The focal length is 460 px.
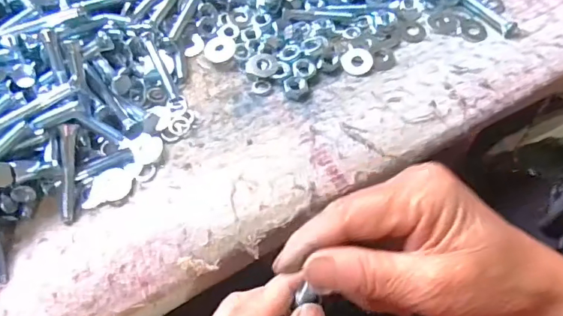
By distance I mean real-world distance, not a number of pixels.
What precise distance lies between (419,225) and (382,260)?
22mm

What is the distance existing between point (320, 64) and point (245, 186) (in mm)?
115

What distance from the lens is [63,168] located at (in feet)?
0.88

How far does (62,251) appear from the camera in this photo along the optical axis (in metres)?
0.26

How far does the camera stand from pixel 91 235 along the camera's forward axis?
268 mm

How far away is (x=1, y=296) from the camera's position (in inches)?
9.64

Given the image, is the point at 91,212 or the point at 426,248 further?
the point at 91,212

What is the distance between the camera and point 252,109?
324mm

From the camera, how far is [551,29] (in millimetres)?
366

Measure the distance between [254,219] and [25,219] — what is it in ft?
0.45

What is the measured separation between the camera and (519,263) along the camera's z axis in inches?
7.67

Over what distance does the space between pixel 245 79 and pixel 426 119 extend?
0.426ft

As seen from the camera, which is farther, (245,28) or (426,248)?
(245,28)

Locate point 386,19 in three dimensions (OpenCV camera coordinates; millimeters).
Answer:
(82, -109, 364)

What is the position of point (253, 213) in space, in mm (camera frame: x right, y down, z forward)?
(-17, 34, 279)

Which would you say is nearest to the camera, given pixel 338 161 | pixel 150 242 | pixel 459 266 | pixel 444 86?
pixel 459 266

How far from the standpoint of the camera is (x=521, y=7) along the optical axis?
0.38 metres

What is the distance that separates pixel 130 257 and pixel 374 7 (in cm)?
26.2

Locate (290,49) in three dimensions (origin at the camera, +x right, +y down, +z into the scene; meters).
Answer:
(0.007, -0.082, 0.344)

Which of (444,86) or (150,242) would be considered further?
(444,86)

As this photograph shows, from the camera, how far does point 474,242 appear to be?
194 millimetres

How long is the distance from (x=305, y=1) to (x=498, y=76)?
157 mm

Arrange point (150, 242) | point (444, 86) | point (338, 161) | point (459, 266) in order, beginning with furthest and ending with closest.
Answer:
point (444, 86)
point (338, 161)
point (150, 242)
point (459, 266)
